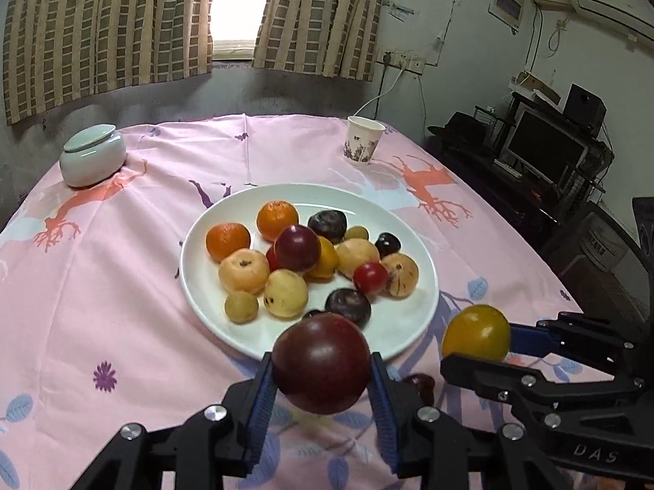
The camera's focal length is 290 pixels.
distance from the round pink-clothed table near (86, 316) to the pale lidded bowl near (93, 154) is roughly 31.8 cm
Relative to the camera, the round pink-clothed table sits at a depth of 21.4 cm.
Between the white plate near (208, 312) and the monitor near (547, 147), the distance is 162.0 cm.
Of the dark red plum and the monitor, the lower depth value goes to the dark red plum.
The dark red plum near (321, 361) lies at a distance from the paper cup near (363, 140) of about 47.7 cm.
